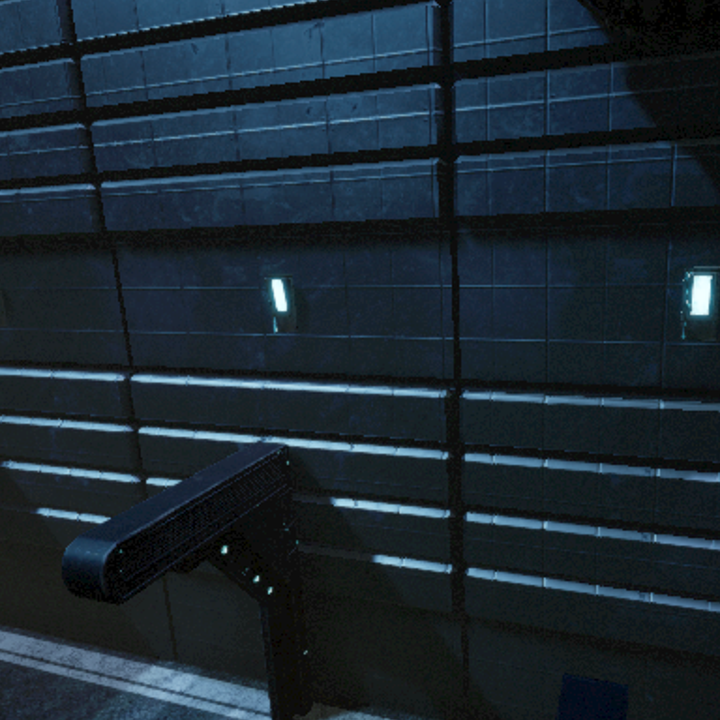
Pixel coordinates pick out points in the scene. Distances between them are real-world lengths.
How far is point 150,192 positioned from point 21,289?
3.73 m

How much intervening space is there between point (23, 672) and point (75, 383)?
606cm

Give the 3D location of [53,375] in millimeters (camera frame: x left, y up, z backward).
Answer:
(5440, -327, -11894)

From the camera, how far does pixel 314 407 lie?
376 inches

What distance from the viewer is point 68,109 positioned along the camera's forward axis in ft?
34.3

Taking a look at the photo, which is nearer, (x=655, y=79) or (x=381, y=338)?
(x=655, y=79)

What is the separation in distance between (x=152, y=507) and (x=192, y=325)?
363 cm

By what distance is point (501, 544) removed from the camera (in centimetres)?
860

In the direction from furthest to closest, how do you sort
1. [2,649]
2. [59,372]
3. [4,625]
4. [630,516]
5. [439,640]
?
1. [4,625]
2. [2,649]
3. [59,372]
4. [439,640]
5. [630,516]

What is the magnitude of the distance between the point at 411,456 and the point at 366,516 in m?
1.35

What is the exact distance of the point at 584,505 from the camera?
7927mm

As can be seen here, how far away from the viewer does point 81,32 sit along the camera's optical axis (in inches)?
396

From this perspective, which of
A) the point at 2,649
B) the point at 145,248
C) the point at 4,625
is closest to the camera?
the point at 145,248

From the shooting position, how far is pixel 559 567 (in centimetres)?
826

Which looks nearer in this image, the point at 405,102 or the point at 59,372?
the point at 405,102

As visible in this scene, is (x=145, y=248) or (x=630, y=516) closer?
(x=630, y=516)

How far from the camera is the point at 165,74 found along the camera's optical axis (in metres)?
9.54

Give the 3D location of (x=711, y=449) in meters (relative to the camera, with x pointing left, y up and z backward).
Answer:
(-4.50, -1.14, -7.05)

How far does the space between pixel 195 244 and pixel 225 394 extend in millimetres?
2446

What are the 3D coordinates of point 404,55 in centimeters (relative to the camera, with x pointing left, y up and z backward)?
(-62, 392, -790)

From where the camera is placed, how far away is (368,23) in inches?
316

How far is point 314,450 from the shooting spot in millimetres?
9717

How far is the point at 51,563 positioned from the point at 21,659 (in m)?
1.97
